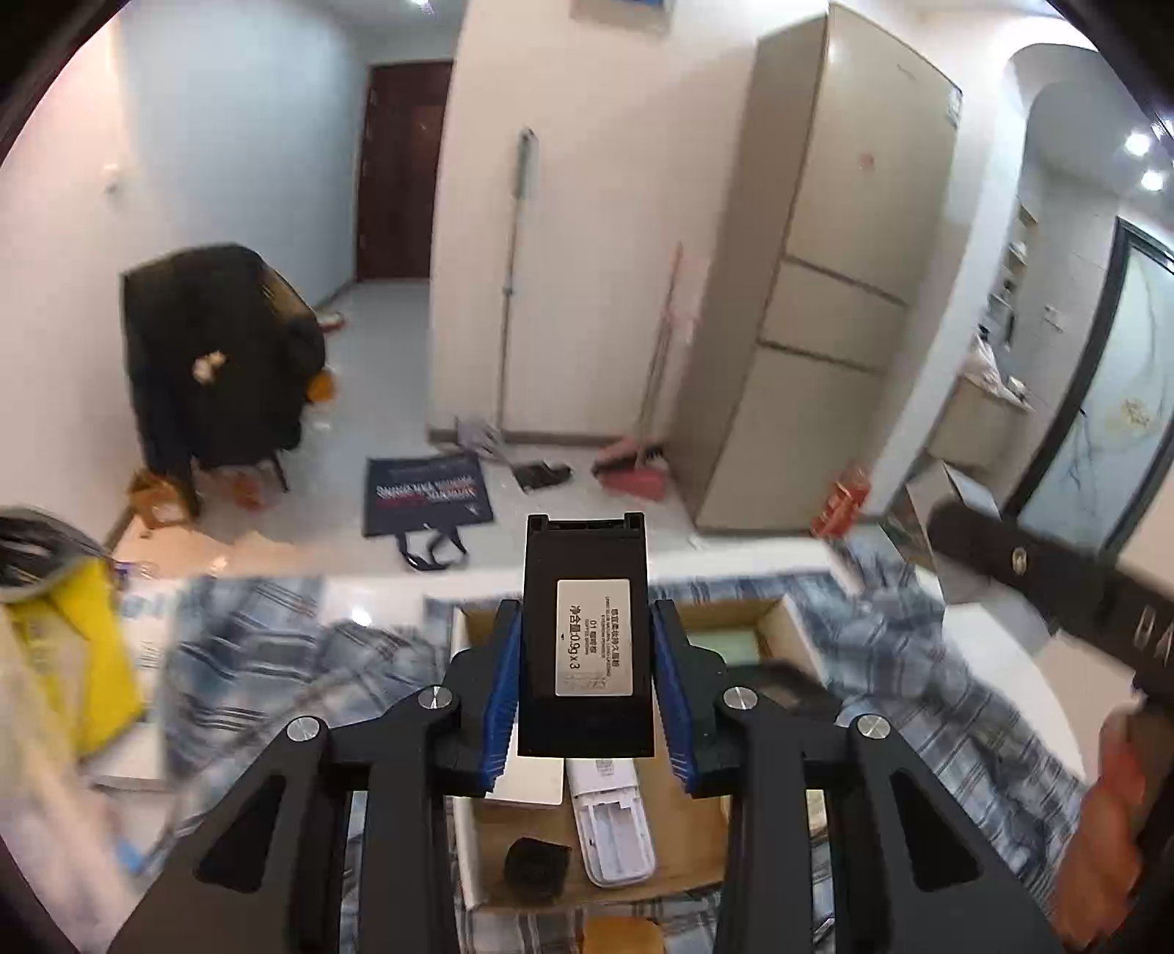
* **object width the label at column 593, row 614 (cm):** 1.9
